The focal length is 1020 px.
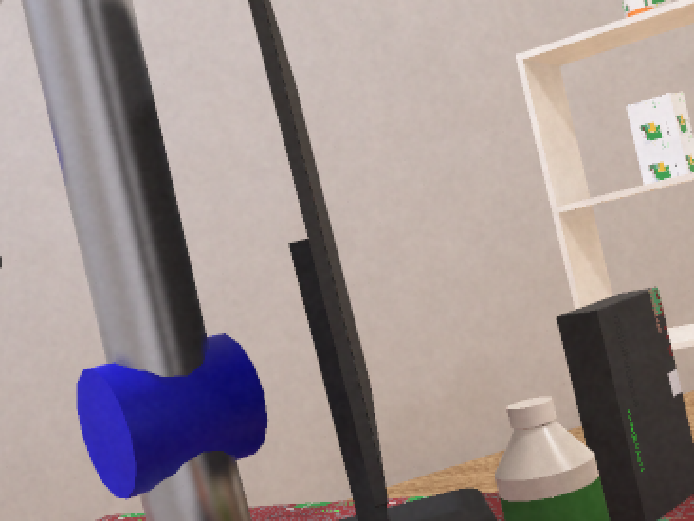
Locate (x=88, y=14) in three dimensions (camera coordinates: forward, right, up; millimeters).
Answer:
(675, -165, 157)

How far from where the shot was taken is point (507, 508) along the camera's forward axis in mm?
632

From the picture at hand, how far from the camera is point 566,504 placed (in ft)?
2.003

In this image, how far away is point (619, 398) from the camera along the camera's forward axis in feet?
2.479

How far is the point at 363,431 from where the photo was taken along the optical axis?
58.6 centimetres

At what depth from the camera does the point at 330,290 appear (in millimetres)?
586

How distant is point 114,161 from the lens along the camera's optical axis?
2.226 ft

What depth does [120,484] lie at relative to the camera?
0.691 meters

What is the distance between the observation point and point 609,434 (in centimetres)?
76.4

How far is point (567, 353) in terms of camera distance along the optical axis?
2.557 feet
